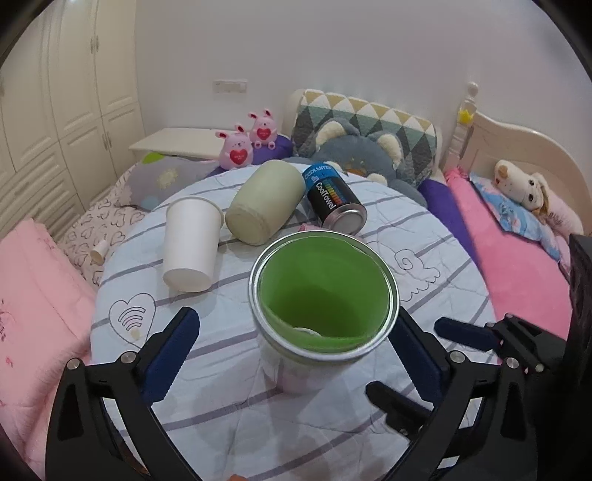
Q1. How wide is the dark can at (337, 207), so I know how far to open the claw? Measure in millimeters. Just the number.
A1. 57

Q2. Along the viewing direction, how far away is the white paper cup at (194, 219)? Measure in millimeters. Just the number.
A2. 223

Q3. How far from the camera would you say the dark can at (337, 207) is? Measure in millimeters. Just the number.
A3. 266

